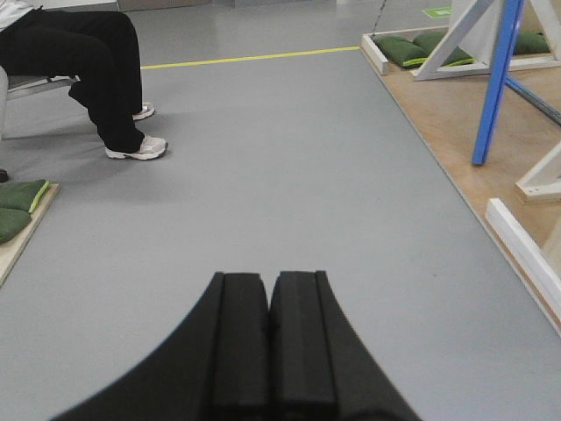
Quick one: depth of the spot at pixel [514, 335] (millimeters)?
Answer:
Maybe 1081 millimeters.
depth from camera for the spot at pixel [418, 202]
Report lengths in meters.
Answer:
Looks like 1.541 meters.
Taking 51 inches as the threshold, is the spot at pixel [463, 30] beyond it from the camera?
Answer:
yes
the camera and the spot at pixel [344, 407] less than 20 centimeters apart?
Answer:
yes
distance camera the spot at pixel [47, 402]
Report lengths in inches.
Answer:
That's 41.1 inches.
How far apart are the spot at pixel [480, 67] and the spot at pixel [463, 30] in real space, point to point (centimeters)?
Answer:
Roughly 25.3 centimeters in a straight line.
